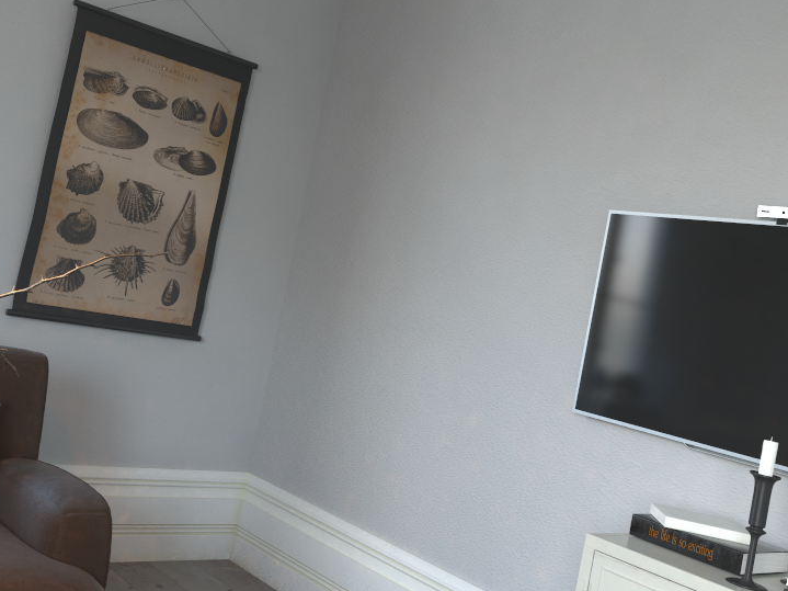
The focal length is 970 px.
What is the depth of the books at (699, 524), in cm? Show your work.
Edge pixels: (650, 512), (749, 534)
Actual size ≈ 23.8 cm
Size in pixels = √((749 − 650)² + (534 − 512)²) = 101 px
Distance = focal length × actual size ÷ size in pixels = 970 × 23.8 ÷ 101 = 228.6 cm
